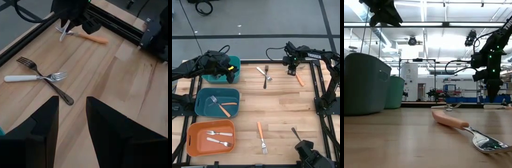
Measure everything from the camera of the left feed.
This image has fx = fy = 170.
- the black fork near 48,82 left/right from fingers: 4.3cm left
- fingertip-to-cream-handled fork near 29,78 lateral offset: 9.4cm left
